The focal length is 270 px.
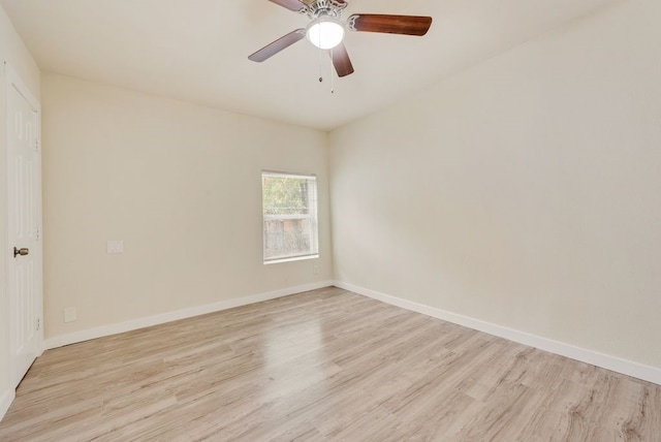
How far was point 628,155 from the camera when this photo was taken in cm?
194

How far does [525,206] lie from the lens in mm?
2428

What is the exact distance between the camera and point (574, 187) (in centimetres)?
217

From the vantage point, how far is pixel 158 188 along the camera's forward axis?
3145 millimetres

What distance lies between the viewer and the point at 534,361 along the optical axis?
85.4 inches

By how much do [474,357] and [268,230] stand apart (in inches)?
116

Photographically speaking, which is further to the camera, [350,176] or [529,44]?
[350,176]

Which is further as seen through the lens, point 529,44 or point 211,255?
point 211,255

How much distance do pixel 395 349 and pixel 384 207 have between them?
73.3 inches

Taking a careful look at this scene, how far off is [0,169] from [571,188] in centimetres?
404

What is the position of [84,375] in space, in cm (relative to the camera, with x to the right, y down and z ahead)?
(-192, 120, 213)

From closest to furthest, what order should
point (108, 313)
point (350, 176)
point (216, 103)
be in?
point (108, 313) → point (216, 103) → point (350, 176)

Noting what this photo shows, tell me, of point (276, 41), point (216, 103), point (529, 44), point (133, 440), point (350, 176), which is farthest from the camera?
point (350, 176)

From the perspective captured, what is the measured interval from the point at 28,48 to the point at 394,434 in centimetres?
391

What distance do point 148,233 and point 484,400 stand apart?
347 cm

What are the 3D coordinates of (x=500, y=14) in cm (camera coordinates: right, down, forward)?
(126, -153, 204)

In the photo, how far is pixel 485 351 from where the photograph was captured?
7.74 feet

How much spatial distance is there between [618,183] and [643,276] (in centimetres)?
67

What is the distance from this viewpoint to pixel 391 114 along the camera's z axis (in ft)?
11.8

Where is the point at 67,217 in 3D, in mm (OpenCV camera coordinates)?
(-2563, -35, 2674)

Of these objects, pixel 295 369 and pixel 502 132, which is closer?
pixel 295 369

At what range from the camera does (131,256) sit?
2.98m

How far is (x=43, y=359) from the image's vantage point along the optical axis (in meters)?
2.37
